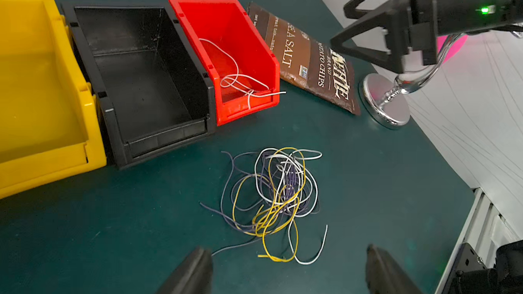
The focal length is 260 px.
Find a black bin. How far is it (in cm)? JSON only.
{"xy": [142, 67], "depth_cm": 37.6}
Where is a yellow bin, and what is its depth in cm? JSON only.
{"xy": [11, 129], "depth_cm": 26.8}
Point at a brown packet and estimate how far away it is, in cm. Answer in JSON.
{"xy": [315, 69], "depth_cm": 54.5}
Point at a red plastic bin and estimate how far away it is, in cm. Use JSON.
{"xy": [212, 19], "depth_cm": 43.2}
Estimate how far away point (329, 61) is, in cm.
58.9
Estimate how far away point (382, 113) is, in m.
0.597
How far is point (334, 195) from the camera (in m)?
0.431
